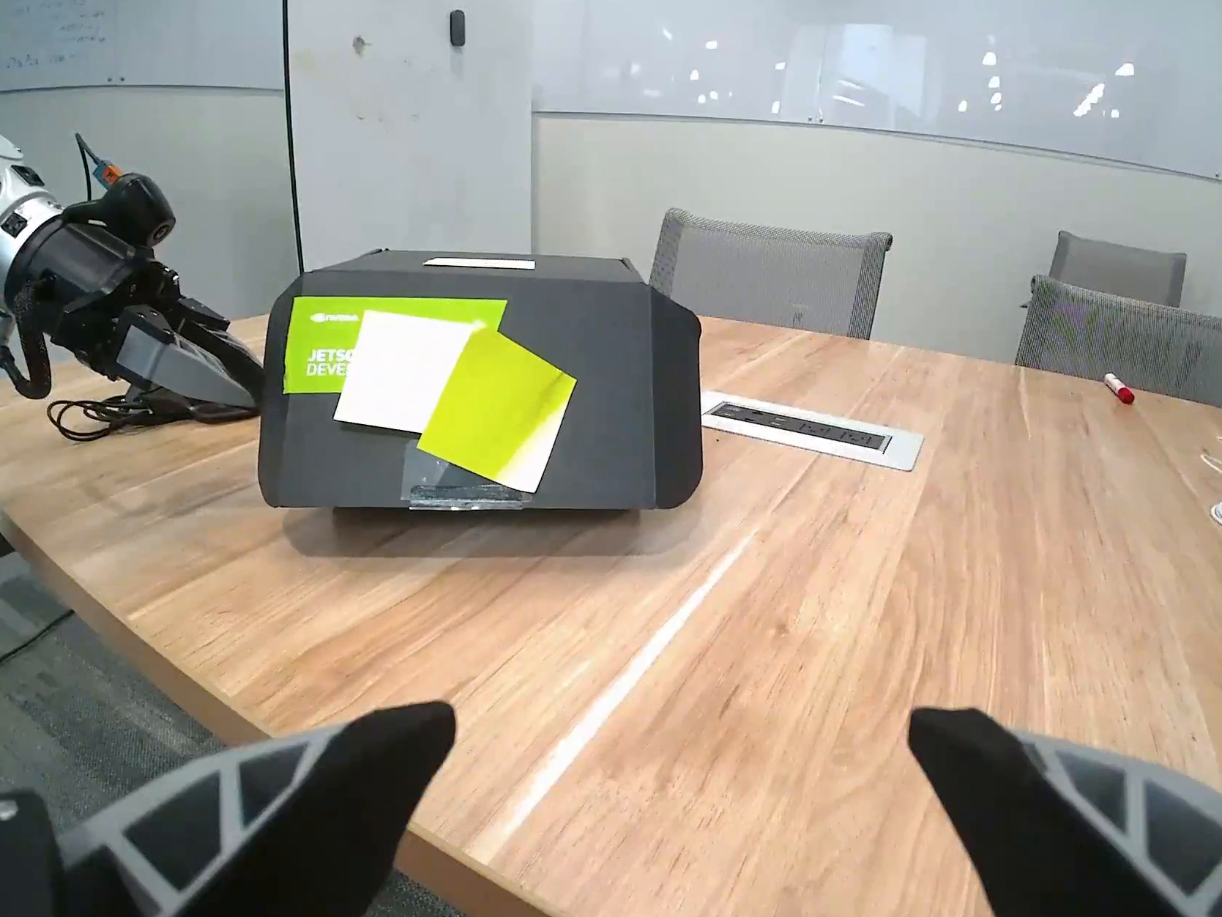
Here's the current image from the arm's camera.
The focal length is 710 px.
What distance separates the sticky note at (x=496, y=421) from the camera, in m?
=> Roughly 0.440 metres from the viewpoint.
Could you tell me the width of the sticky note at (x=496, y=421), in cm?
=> About 7.5 centimetres, judging by the image.
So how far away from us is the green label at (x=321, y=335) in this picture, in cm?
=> The green label at (x=321, y=335) sits about 42.7 centimetres away.
